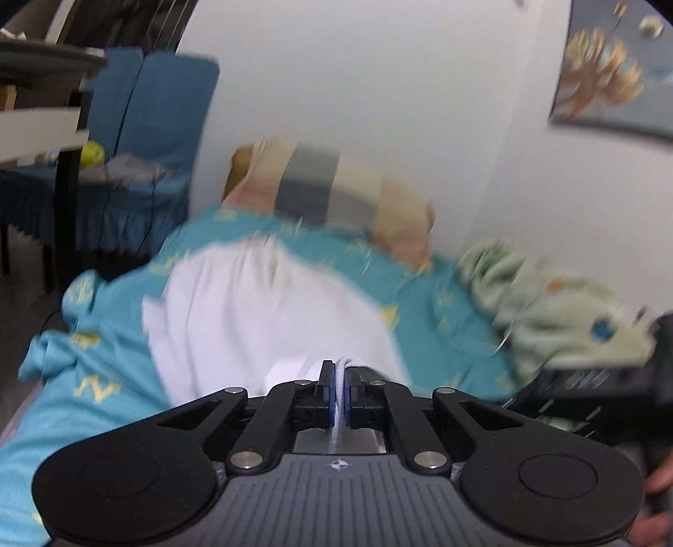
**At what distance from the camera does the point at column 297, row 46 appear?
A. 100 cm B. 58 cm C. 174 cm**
A

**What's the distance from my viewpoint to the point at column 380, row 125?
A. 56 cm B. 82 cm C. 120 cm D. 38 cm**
C

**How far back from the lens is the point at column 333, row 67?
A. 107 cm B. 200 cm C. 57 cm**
A

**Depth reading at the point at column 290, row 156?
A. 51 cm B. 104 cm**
B

